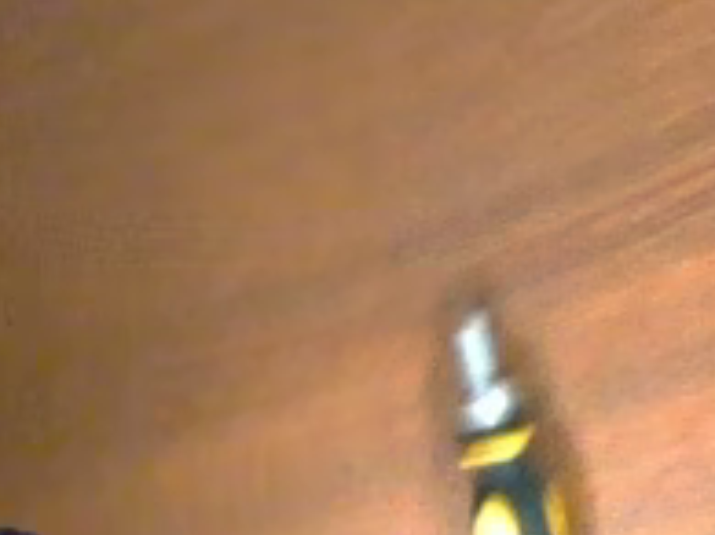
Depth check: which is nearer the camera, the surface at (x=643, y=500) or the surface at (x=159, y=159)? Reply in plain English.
That would be the surface at (x=643, y=500).
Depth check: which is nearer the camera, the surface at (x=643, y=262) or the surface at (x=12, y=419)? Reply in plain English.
That would be the surface at (x=643, y=262).
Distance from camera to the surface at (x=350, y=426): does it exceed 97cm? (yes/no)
No
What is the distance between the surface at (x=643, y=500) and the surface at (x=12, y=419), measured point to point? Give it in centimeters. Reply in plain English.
It comes to 26.5cm.
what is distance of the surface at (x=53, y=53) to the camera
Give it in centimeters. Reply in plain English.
Close to 51.1cm.
